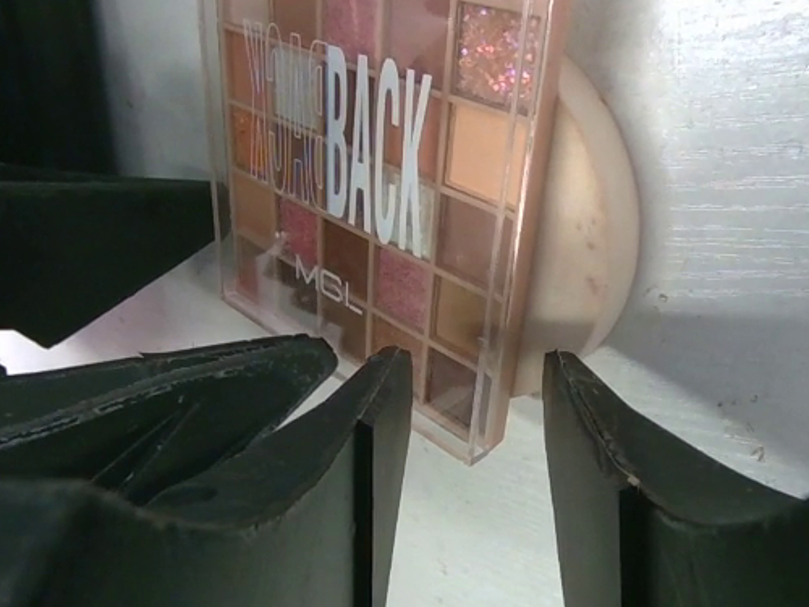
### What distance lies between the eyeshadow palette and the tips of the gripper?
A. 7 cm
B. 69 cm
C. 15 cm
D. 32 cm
A

